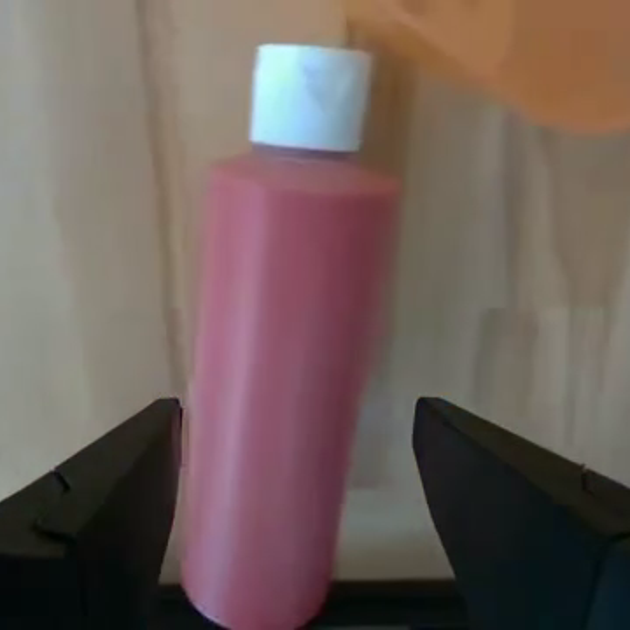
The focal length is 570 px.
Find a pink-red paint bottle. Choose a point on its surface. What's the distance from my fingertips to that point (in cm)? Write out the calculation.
Where the fingertips would meet: pixel (302, 419), depth: about 11.0 cm
Pink-red paint bottle: pixel (289, 315), depth: about 13.8 cm
Ahead = object depth - fingertip depth = 13.8 - 11.0 = 2.8 cm
Right of the fingertips: about 0.0 cm
Down from the fingertips: about -2.0 cm
Total distance = sqrt(ahead^2 + right^2 + down^2) = sqrt(2.8^2 + 0.0^2 + (-2.0)^2) = 3.4 cm
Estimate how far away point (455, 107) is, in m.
0.157
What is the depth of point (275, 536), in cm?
15.8
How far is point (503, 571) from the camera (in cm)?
7.7
